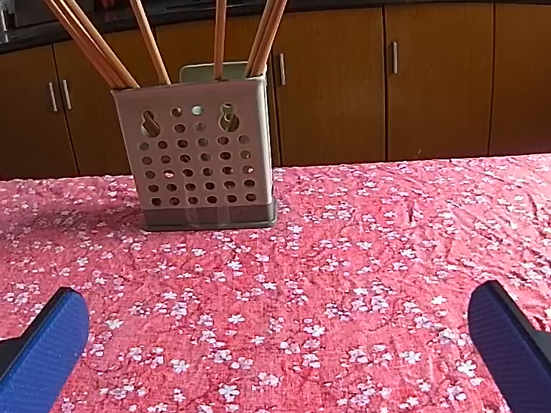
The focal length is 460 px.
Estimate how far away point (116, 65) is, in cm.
34.4
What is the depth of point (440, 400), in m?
0.22
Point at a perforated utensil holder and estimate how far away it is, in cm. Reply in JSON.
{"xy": [199, 148], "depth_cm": 38.4}
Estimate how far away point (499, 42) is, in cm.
142.9
